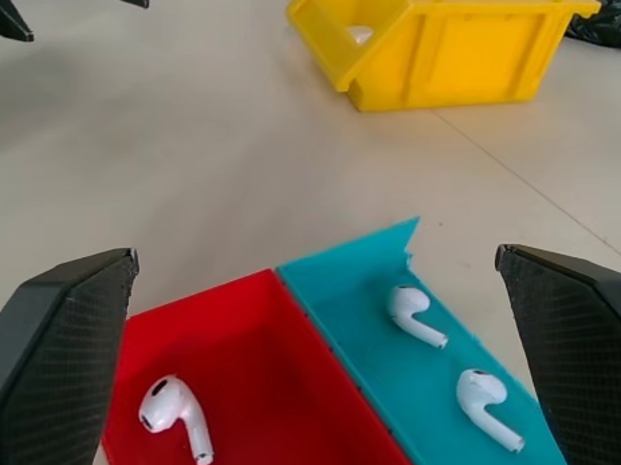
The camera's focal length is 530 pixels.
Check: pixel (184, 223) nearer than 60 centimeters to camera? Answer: Yes.
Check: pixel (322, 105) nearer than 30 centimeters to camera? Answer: No.
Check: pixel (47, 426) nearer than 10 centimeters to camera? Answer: Yes.
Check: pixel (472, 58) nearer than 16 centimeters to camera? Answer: No.
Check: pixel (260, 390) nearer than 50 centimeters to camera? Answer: Yes.
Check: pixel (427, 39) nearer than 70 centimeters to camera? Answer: Yes.
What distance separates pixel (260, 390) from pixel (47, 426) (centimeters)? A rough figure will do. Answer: Approx. 16 centimeters.
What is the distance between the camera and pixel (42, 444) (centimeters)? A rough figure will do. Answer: Approx. 6 centimeters.
